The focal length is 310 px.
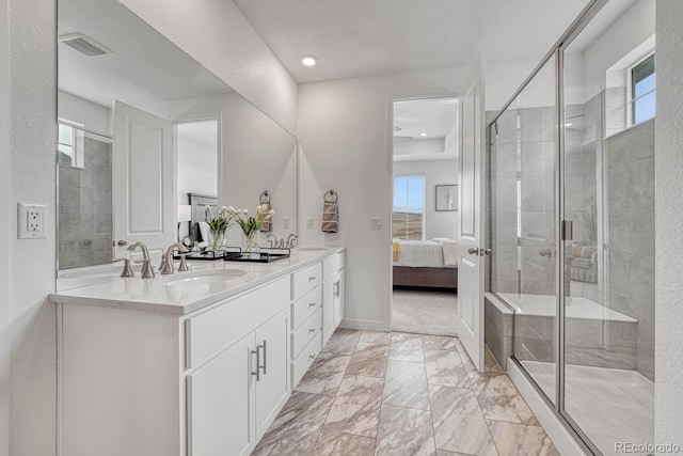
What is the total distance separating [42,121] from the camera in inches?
40.6

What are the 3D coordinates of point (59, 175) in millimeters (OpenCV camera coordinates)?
(-986, -183, 1085)

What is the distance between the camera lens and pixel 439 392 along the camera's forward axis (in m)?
1.95

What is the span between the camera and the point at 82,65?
3.85ft

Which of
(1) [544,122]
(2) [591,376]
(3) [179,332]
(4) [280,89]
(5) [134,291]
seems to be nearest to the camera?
(3) [179,332]

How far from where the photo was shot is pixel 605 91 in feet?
7.02

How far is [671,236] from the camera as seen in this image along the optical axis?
2.72 ft

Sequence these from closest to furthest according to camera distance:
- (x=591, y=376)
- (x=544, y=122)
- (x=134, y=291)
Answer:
(x=134, y=291) → (x=591, y=376) → (x=544, y=122)

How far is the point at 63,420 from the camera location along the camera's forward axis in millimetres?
1045

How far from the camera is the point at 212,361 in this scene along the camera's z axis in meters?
1.05

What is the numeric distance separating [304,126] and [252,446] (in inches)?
107

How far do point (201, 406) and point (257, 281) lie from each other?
501 mm

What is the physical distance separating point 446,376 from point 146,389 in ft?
6.12

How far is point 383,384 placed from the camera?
6.68 feet

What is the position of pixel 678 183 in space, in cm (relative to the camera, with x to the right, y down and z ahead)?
(87, -12, 80)

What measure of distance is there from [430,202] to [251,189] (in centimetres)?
544

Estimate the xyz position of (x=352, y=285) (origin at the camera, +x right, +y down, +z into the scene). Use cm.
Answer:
(11, 57, 309)

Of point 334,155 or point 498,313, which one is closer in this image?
point 498,313

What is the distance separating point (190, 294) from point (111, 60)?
1.05m

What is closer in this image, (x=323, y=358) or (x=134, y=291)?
(x=134, y=291)

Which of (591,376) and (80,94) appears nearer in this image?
(80,94)

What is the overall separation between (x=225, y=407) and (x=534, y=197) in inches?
94.4

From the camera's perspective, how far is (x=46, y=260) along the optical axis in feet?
3.41
